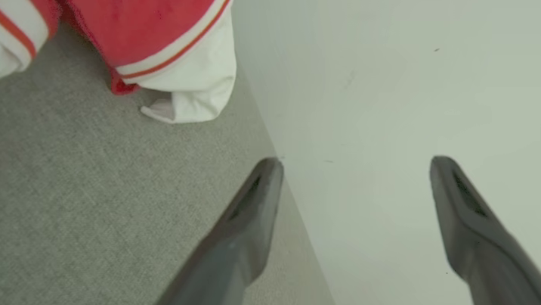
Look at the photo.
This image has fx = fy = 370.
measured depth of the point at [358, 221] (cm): 81.3
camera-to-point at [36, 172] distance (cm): 16.3
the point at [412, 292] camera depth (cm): 90.7
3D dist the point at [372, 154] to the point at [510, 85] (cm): 27.8
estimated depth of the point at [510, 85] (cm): 57.0
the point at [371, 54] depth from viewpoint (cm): 59.8
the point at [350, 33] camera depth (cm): 58.8
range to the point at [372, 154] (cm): 70.9
